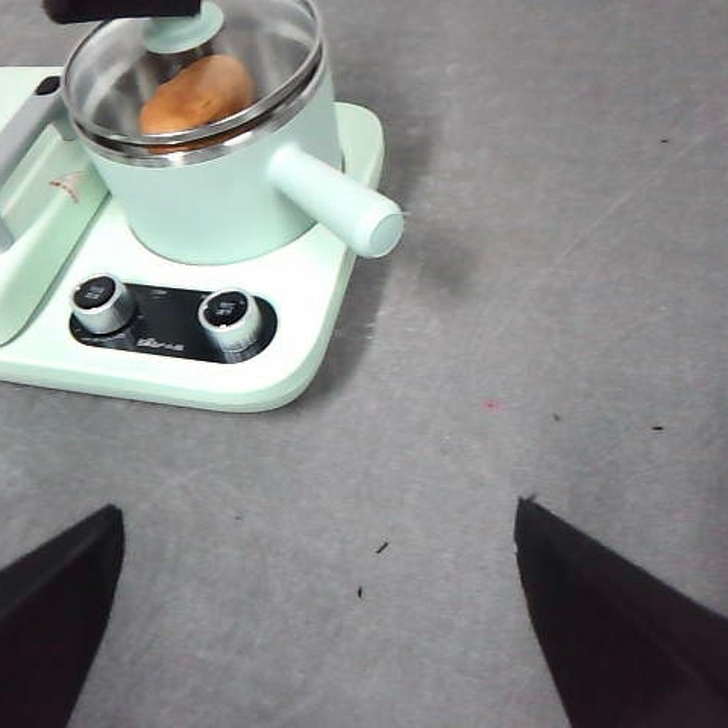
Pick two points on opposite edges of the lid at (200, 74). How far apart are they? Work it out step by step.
Physical size: about 15.1 cm
Edges: (66, 101), (320, 51)
Size in the image = sqrt((320 - 66)^2 + (101 - 51)^2) = 259 px
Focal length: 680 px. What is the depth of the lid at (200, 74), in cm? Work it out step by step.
Depth = focal length * physical size / size in the image = 680 * 15.1 / 259 = 39.6 cm
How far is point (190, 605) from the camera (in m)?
0.369
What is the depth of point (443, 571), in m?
0.357
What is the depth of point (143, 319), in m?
0.418
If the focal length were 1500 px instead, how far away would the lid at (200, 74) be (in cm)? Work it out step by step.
Depth = focal length * physical size / size in the image = 1500 * 15.1 / 259 = 87.5 cm
